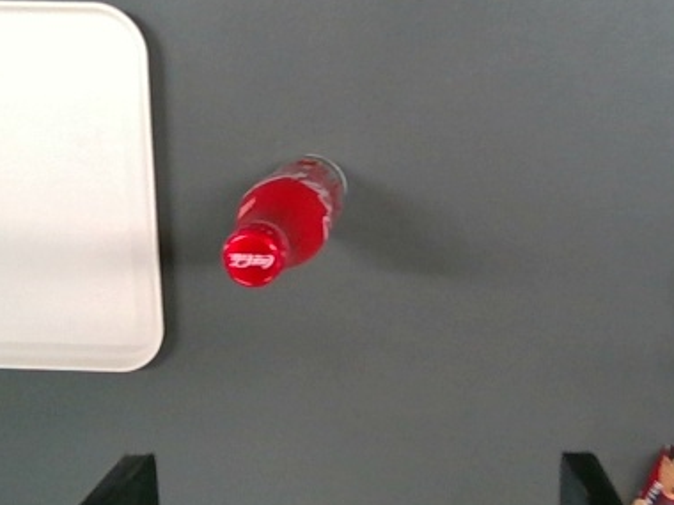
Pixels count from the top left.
1. What is the distance between the camera and point 93,433?
0.553 meters
2. Depth reading at point 625,68?
0.456 meters
3. Depth of point 554,62 from the viewer?
0.459 meters
4. Tell me the distance from the viewpoint to point 247,328.
0.522 meters
5. How far does point 607,369 lie from the point of view of this shot?
0.509 meters
6. How far is point 469,96 from where the picture was taken?
0.469 meters
7. Let me check the distance from point 469,96 to point 396,199.
0.089 meters
